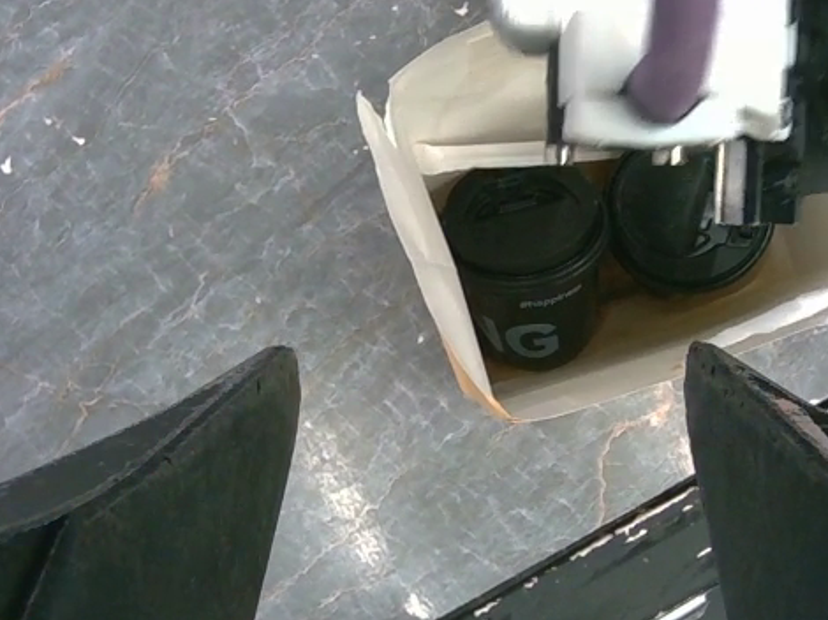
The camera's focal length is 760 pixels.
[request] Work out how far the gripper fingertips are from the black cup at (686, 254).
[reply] 26.3 centimetres
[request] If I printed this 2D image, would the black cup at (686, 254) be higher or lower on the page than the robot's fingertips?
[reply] higher
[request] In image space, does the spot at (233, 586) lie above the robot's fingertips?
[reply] no
